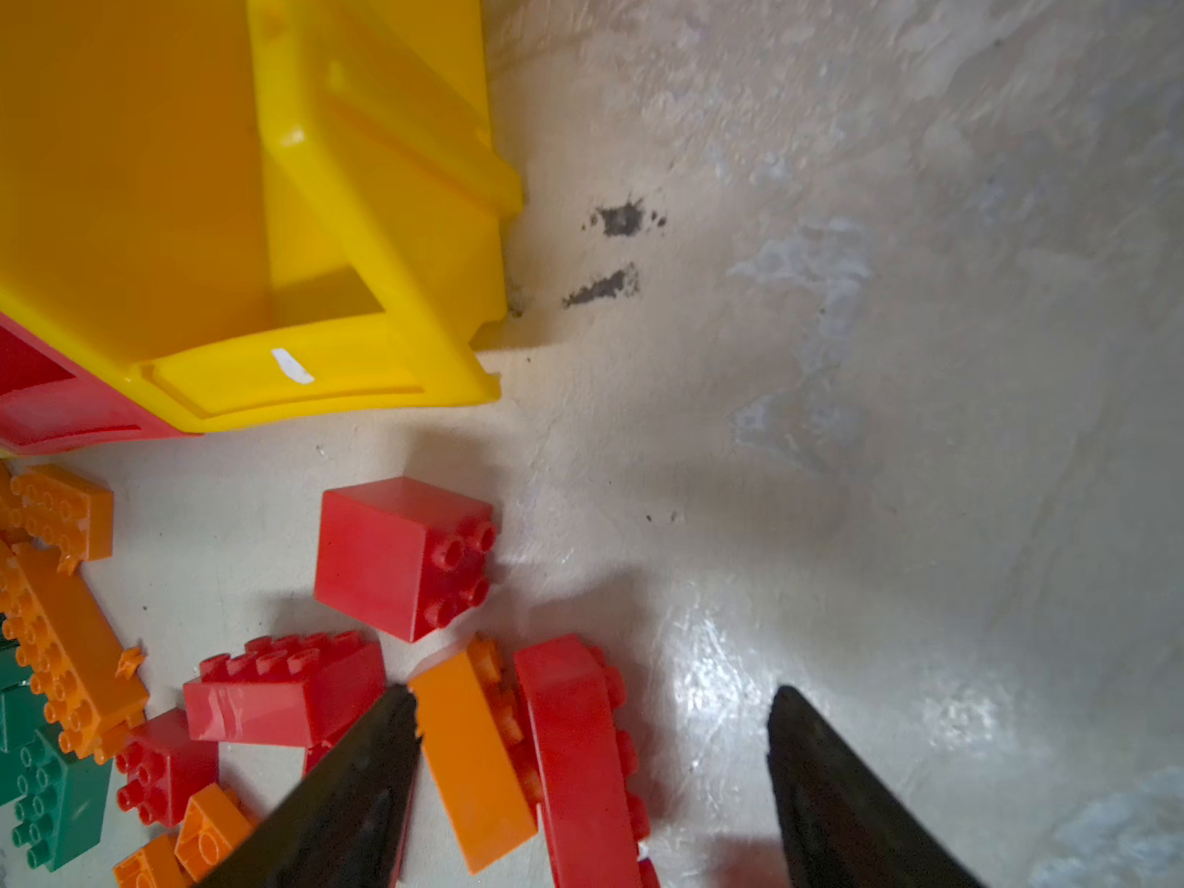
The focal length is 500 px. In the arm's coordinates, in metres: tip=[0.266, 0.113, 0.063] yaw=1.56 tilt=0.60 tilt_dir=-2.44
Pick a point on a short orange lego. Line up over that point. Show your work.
Short orange lego: pixel (64, 513)
Where the gripper would land: (661, 622)
Gap right in the image ≈ -0.295 m
Gap up in the image ≈ 0.014 m
Image right, in the arm's axes = (cos(yaw), sin(yaw)) = (cos(1.56), sin(1.56)) = (0.011, 1.000)
Image up, in the arm's axes = (-sin(yaw), cos(yaw)) = (-1.000, 0.011)
Move = gap right × image right + gap up × image up = -0.295 × (0.011, 1.000) + 0.014 × (-1.000, 0.011) = (-0.017, -0.295) m
Goal = tip + move = (0.266, 0.113) + (-0.017, -0.295) = (0.249, -0.182) m
Distance to move = √((-0.017)² + (-0.295)²) = 0.295 m
Lined up already (within 0.02 m)? 0.295 ≥ 0.02, so no
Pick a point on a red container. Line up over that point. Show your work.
Red container: pixel (55, 405)
Where the gripper would land: (661, 622)
Gap right in the image ≈ -0.216 m
Gap up in the image ≈ 0.061 m
Image right, in the arm's axes = (cos(yaw), sin(yaw)) = (cos(1.56), sin(1.56)) = (0.011, 1.000)
Image up, in the arm's axes = (-sin(yaw), cos(yaw)) = (-1.000, 0.011)
Move = gap right × image right + gap up × image up = -0.216 × (0.011, 1.000) + 0.061 × (-1.000, 0.011) = (-0.063, -0.215) m
Goal = tip + move = (0.266, 0.113) + (-0.063, -0.215) = (0.203, -0.102) m
Distance to move = √((-0.063)² + (-0.215)²) = 0.224 m
Lined up already (within 0.02 m)? 0.224 ≥ 0.02, so no
